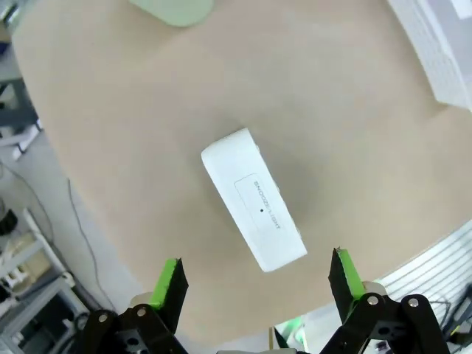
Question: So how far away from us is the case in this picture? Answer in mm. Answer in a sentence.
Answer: The case appears at a camera distance of 231 millimetres.

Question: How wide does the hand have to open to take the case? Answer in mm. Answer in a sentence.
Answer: Width-wise, the case comes in at 48 millimetres.

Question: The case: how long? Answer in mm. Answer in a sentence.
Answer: Based on the photo, the length of the case is estimated at 132 millimetres.

